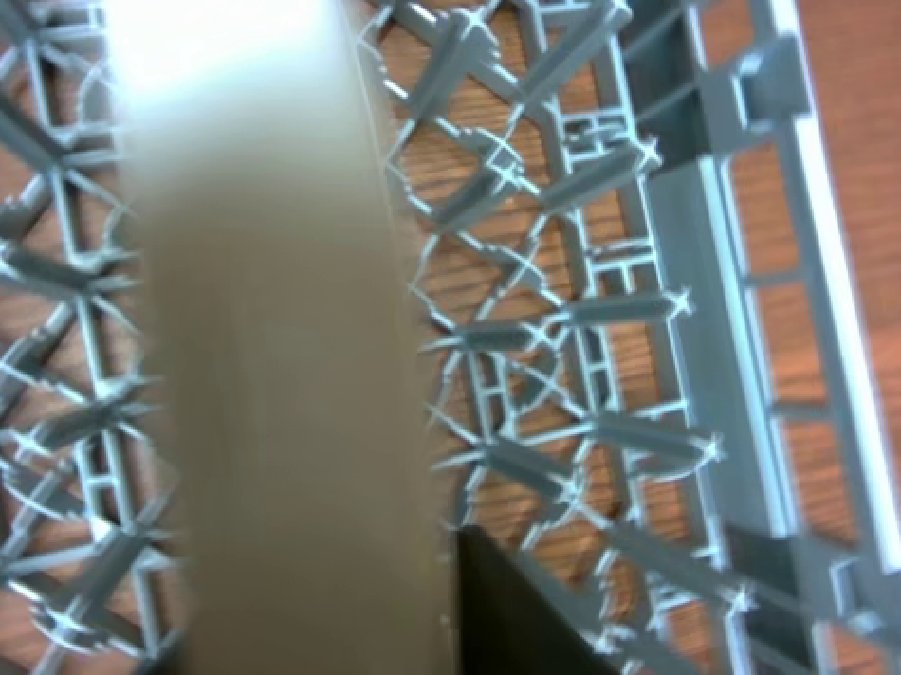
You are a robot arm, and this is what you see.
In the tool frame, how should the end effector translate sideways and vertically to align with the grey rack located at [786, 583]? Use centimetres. Right by 16.9 centimetres, down by 13.1 centimetres
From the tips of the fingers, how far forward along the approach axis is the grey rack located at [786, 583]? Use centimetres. 11.8 centimetres
